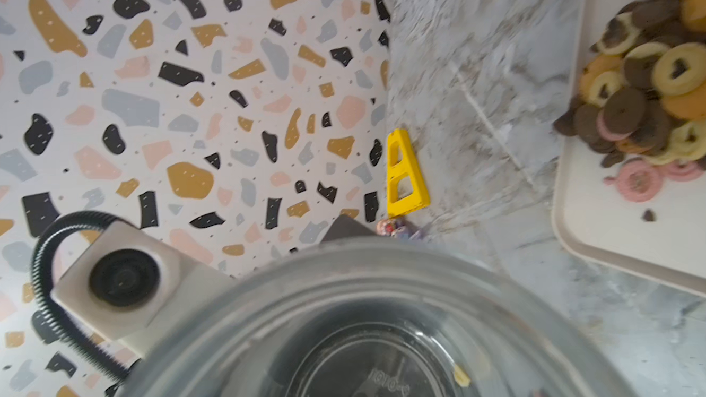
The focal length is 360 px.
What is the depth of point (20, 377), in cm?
49.2
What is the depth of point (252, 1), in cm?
56.3
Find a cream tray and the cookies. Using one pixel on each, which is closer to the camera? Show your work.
Cream tray: at (699, 240), depth: about 24.9 cm
Cookies: at (689, 75), depth: about 22.4 cm
Compare the depths: 22.4 < 24.9
Closer to the camera: cookies
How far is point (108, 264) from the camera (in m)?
0.12
